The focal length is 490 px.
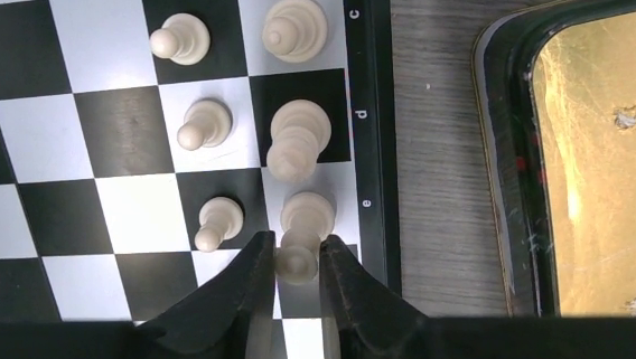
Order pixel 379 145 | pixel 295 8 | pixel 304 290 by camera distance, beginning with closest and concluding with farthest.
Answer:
1. pixel 295 8
2. pixel 379 145
3. pixel 304 290

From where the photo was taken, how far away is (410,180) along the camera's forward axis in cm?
18.4

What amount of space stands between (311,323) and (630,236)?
0.406ft

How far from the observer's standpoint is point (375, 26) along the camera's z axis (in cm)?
15.0

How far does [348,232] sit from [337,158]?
0.03 metres

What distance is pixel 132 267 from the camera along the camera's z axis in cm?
18.8

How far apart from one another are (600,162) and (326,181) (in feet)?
0.32

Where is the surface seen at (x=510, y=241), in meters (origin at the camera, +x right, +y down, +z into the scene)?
(0.067, 0.022, 0.172)

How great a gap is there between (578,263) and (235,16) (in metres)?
0.15

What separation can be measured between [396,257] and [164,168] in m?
0.09

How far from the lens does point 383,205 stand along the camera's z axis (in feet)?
0.56

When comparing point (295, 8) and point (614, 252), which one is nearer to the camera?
point (295, 8)

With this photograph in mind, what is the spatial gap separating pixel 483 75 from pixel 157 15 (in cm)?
10.7

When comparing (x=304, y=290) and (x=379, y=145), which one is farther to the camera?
(x=304, y=290)

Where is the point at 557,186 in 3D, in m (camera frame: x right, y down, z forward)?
(0.086, 0.002, 0.176)

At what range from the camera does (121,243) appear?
18.5cm

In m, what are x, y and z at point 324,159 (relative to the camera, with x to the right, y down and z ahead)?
(0.002, -0.007, 0.167)

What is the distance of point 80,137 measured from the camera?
17.2 centimetres

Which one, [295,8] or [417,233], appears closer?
[295,8]

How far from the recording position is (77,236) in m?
0.18

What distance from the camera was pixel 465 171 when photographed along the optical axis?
18.2 centimetres

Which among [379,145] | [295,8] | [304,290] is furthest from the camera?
[304,290]

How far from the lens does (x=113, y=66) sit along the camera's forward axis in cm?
16.2
